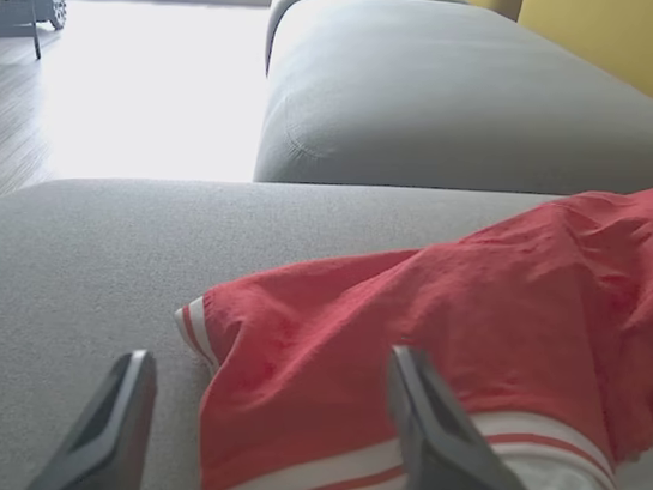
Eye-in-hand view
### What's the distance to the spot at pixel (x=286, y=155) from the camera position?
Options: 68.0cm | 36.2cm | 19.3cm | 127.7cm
68.0cm

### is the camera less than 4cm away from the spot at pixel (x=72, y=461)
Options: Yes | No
No

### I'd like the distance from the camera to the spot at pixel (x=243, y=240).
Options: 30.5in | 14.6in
14.6in

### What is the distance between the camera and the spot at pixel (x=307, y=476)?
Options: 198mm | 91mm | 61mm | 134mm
198mm

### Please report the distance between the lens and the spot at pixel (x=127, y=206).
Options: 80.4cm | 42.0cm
42.0cm

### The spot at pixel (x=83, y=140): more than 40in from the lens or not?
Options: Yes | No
Yes

